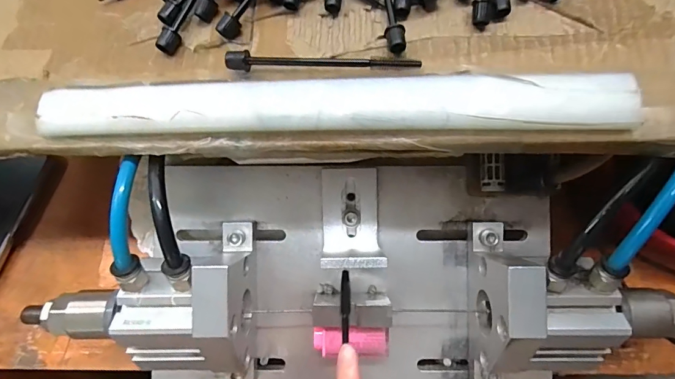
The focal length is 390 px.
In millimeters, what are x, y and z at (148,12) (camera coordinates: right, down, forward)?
(-112, -104, 230)

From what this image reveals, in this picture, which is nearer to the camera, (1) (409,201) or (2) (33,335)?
(1) (409,201)

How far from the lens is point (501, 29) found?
0.684 feet

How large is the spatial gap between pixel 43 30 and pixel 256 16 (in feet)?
0.41

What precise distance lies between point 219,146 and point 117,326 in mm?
113

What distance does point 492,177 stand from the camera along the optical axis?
0.25 meters

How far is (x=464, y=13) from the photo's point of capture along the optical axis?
0.21 meters

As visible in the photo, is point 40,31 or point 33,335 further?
point 33,335

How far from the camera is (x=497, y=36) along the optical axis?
0.681ft

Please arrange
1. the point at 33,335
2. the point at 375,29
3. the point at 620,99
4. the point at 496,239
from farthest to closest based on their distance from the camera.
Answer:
the point at 33,335 → the point at 496,239 → the point at 375,29 → the point at 620,99

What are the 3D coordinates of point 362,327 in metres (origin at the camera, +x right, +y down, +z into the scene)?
(0.016, 0.086, 0.242)

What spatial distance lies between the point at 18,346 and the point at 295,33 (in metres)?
0.32

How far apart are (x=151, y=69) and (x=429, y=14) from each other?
0.512 feet

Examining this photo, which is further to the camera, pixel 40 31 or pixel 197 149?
pixel 40 31

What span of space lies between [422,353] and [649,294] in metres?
0.14

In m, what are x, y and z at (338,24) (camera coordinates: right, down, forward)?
(0.001, -0.093, 0.220)

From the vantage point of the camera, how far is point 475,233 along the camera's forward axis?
0.853ft

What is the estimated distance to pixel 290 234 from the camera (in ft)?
0.90

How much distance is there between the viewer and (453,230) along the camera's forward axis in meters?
0.27

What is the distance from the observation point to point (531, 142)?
191mm

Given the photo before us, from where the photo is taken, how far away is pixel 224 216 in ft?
0.91

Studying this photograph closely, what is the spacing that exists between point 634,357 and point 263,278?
0.28 meters

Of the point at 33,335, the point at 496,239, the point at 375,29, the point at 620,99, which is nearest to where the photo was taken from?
the point at 620,99
